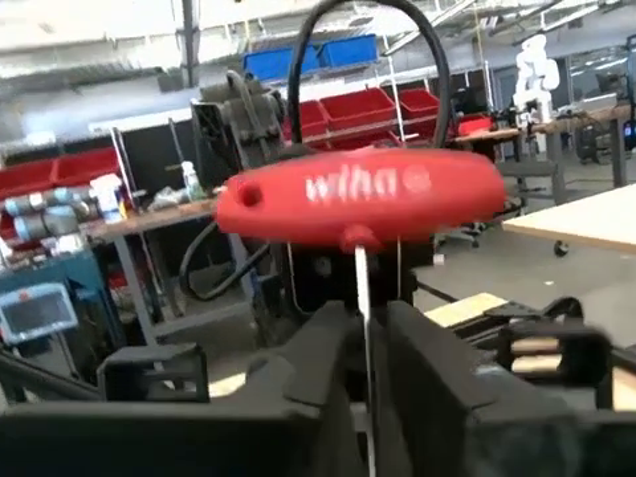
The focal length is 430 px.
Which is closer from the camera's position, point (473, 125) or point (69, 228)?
point (69, 228)

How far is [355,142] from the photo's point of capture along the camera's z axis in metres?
3.55

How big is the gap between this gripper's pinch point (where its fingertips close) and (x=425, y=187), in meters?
0.04

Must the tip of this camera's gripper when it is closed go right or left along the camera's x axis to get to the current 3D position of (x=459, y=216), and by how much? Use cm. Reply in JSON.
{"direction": "right", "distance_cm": 2.5}

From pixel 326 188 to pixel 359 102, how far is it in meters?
3.56

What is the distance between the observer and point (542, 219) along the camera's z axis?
4.392ft

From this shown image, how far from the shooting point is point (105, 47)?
4.19m

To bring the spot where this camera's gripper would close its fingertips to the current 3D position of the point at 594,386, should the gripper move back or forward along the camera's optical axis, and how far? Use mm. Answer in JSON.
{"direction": "forward", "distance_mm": 43}

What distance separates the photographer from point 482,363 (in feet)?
0.23

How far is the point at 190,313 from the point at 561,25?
477.2cm

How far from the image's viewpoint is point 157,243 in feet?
10.00

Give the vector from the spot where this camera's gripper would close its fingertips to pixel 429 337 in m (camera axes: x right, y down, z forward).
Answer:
(0.009, 0.000, -0.027)

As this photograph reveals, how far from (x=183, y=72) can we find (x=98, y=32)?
0.82 m

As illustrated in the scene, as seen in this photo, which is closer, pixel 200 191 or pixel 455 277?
pixel 200 191

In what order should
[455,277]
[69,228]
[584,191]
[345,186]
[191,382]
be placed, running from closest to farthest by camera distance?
[345,186] → [191,382] → [69,228] → [455,277] → [584,191]

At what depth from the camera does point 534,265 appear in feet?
10.00

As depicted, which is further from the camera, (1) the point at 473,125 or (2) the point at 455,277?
(1) the point at 473,125

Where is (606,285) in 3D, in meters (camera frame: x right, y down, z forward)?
(1.727, 0.282, 2.513)

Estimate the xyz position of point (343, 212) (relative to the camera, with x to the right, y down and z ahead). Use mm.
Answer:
(7, -7, 112)

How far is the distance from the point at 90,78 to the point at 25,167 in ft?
4.38

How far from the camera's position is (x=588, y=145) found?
4444mm

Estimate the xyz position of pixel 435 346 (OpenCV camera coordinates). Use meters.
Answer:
(0.022, 0.020, 0.078)

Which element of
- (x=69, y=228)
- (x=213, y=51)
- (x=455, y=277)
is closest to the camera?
(x=69, y=228)

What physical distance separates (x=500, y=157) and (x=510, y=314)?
3.63 meters

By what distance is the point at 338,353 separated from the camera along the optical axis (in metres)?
0.08

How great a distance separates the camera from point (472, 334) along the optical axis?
0.64 metres

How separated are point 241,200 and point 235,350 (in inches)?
103.18
